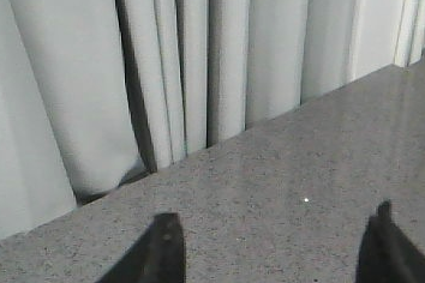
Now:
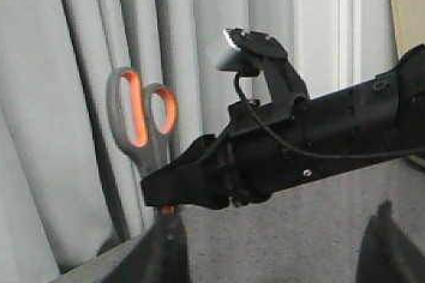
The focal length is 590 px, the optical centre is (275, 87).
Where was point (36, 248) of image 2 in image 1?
[51, 179]
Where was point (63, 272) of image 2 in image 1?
[79, 203]
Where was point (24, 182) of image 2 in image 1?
[40, 106]
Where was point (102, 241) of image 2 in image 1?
[126, 169]
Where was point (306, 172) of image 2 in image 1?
moved
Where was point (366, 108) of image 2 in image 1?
moved
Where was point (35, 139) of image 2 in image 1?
[55, 54]
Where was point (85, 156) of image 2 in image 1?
[113, 77]
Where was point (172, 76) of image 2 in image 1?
out of view
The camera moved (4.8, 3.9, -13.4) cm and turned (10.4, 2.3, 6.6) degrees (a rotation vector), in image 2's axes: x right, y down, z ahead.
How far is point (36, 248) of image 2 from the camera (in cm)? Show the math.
Match in image 1: (51, 179)
Lens distortion: small
Without the rotation = (51, 179) rotated by (-10.4, -2.3, -6.6) degrees = (31, 324)
Shift in y = 324 - 248 = 76 px
Pixels from centre = 324 - 87 = 237 px
Depth = (focal length * move down - pixels from centre * move ahead) / shift = (590 * 3.9 - 237 * (-13.4)) / 76 = (2301 - (-3175.8)) / 76 = 5476.8 / 76 = 72.1 cm
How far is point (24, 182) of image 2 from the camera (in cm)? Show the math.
Match in image 1: (40, 106)
Lens distortion: small
Without the rotation = (40, 106) rotated by (-10.4, -2.3, -6.6) degrees = (15, 246)
Shift in y = 246 - 182 = 64 px
Pixels from centre = 246 - 87 = 159 px
Depth = (focal length * move down - pixels from centre * move ahead) / shift = (590 * 3.9 - 159 * (-13.4)) / 64 = (2301 - (-2130.6)) / 64 = 4431.6 / 64 = 69.2 cm
